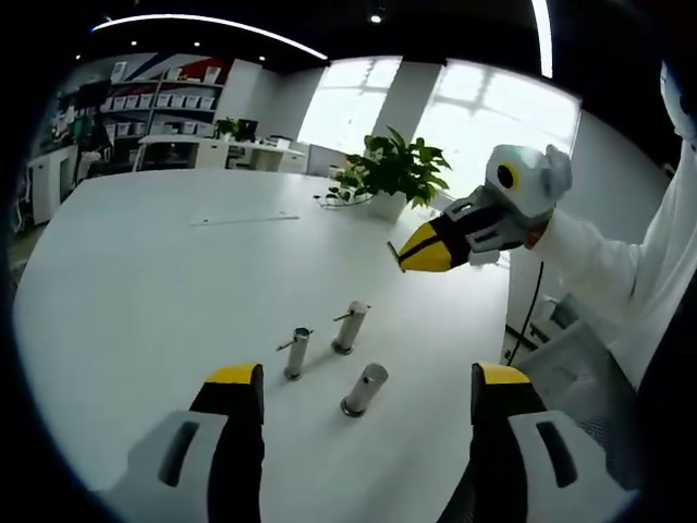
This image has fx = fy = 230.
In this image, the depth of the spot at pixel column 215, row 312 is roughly 22.9 cm.
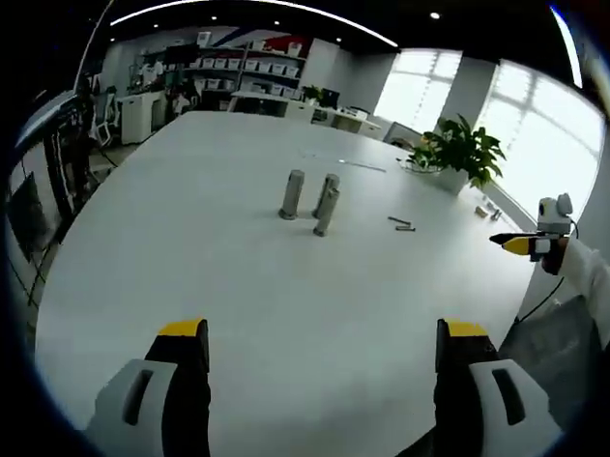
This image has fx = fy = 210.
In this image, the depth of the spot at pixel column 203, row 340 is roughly 8.1 cm.
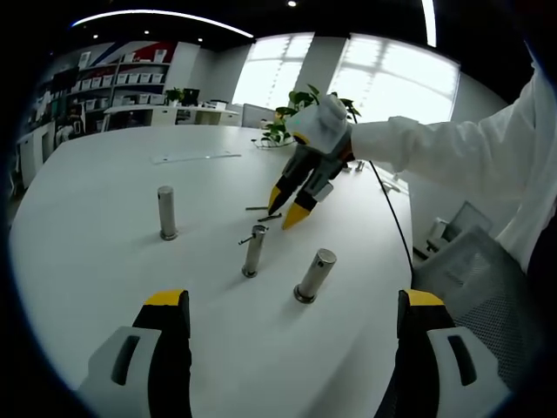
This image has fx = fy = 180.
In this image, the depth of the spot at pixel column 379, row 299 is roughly 21.6 cm.
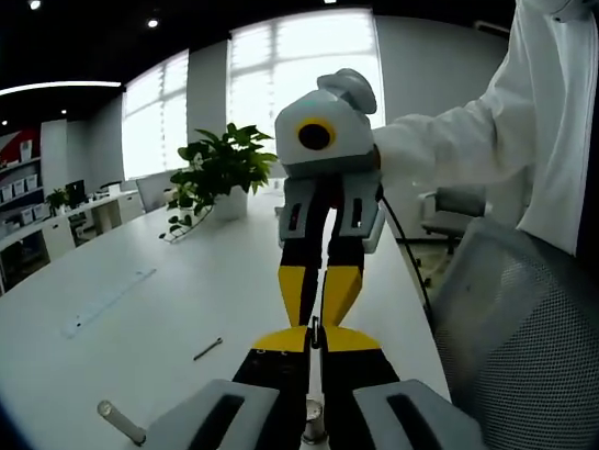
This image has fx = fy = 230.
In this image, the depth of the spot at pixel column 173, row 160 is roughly 290.2 cm.
